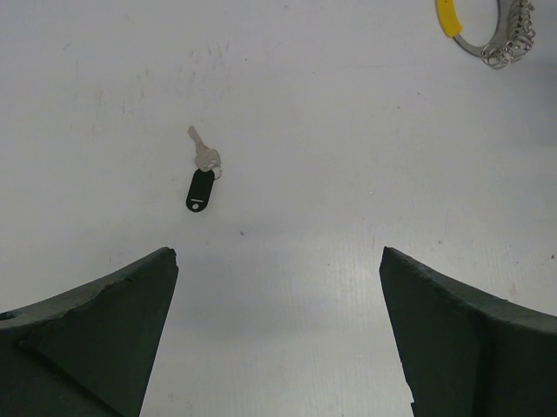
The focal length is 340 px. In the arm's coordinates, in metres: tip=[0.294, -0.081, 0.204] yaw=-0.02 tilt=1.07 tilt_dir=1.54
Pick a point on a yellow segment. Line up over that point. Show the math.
Yellow segment: pixel (449, 22)
Going straight down, the gripper lands at: (278, 267)
Error right in the image: about 0.186 m
Error up in the image: about 0.265 m
Image right, in the arm's axes = (cos(yaw), sin(yaw)) = (cos(-0.02), sin(-0.02)) = (1.000, -0.020)
Image up, in the arm's axes = (-sin(yaw), cos(yaw)) = (0.020, 1.000)
Move = error right * image right + error up * image up = 0.186 * (1.000, -0.020) + 0.265 * (0.020, 1.000) = (0.191, 0.261) m
Target = tip + move = (0.294, -0.081) + (0.191, 0.261) = (0.485, 0.180) m
Distance to move = sqrt(0.191^2 + 0.261^2) = 0.323 m
Already lined up (within 0.02 m)? 0.323 >= 0.02, so no
